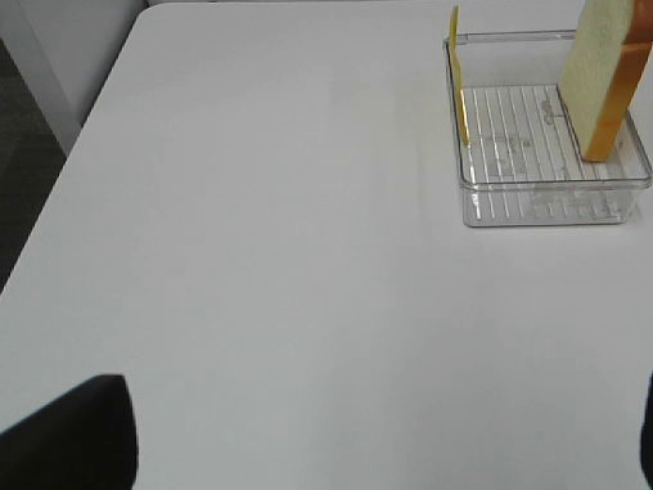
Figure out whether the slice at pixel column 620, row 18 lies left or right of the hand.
right
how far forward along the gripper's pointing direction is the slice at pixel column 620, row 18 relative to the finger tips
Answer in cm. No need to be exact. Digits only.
37
